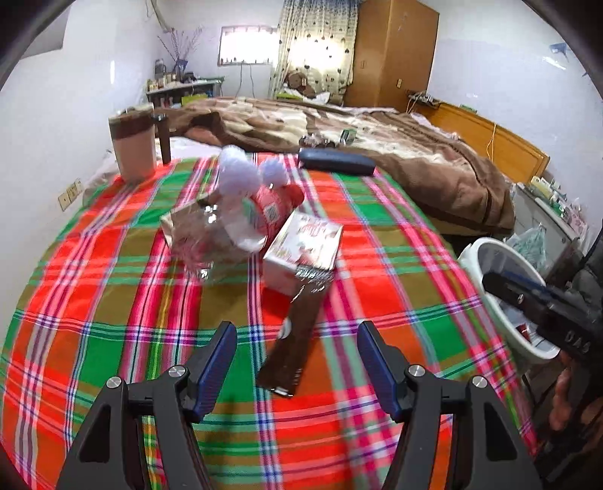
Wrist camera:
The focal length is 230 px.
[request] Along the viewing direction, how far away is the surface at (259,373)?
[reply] approx. 0.135 m
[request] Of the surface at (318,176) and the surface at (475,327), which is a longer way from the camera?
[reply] the surface at (318,176)
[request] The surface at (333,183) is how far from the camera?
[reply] approx. 0.347 m
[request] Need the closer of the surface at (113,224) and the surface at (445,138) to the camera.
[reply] the surface at (113,224)
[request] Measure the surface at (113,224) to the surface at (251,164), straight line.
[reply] approx. 0.210 m
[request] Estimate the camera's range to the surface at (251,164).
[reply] approx. 0.171 m
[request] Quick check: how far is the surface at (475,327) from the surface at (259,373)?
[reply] approx. 0.208 m
